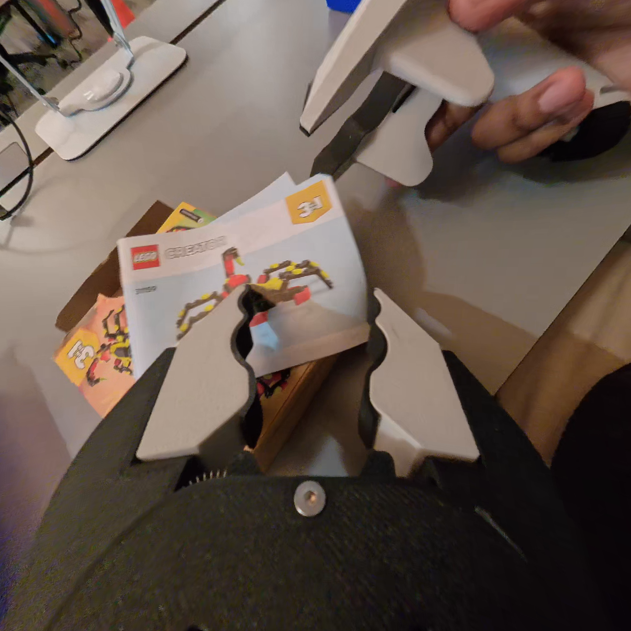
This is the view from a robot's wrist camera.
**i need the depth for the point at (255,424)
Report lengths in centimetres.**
7.3 cm

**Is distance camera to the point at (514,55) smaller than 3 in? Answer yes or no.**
No

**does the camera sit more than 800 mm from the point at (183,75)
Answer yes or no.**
No

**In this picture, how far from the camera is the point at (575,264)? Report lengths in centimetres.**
16.4 cm

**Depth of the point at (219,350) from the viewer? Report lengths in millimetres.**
90 mm

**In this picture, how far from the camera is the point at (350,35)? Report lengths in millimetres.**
100 mm

